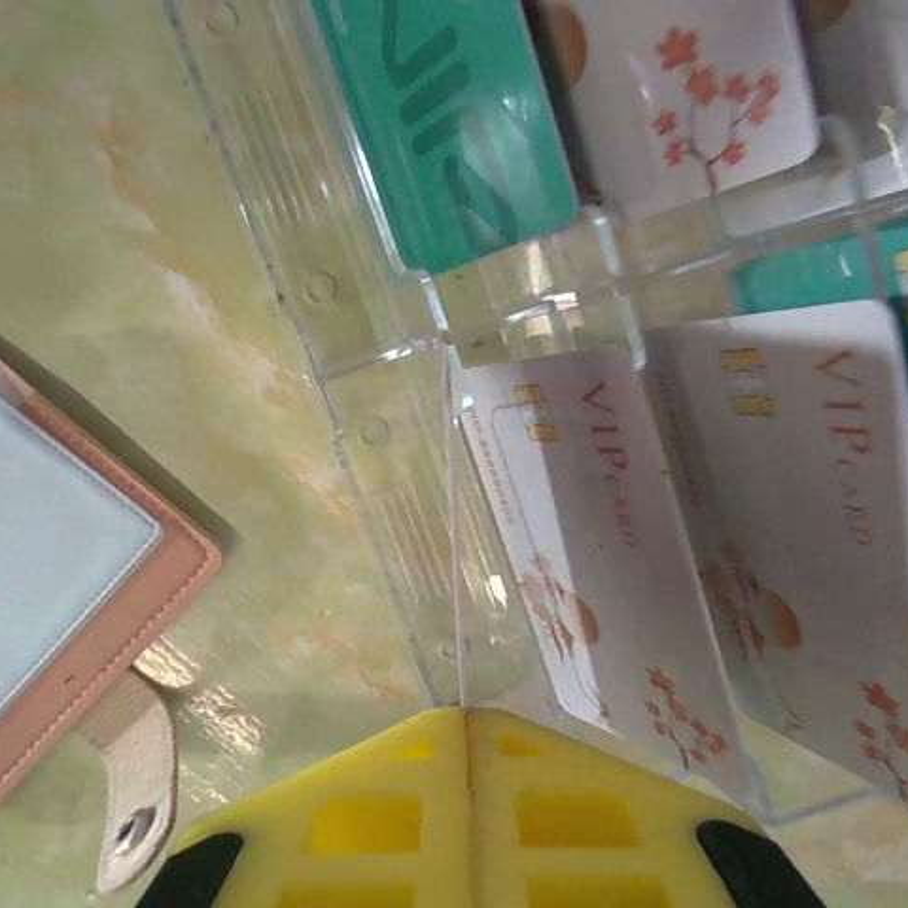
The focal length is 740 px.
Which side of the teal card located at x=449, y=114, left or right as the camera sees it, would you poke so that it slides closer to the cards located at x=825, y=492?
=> left
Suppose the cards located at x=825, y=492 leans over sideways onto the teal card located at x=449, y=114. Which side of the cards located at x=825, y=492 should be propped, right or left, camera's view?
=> left
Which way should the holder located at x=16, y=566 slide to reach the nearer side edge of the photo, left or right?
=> left
